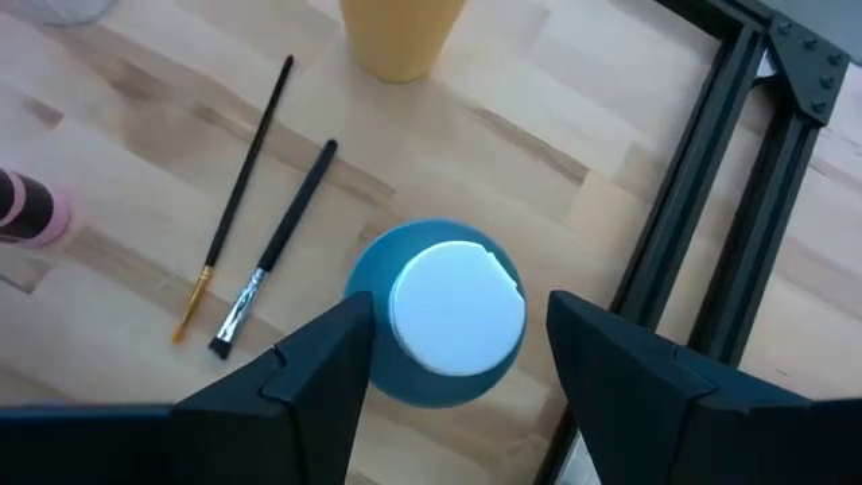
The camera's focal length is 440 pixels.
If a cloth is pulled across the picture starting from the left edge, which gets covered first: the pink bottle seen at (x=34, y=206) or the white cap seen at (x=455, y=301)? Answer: The pink bottle.
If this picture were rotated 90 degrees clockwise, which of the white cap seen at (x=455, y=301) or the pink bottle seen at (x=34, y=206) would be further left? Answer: The white cap.
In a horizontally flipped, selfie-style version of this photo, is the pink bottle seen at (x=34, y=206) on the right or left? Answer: Right.
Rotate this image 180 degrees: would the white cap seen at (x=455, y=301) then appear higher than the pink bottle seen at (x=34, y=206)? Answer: Yes.
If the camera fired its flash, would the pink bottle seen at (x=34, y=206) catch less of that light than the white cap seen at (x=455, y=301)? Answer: Yes.
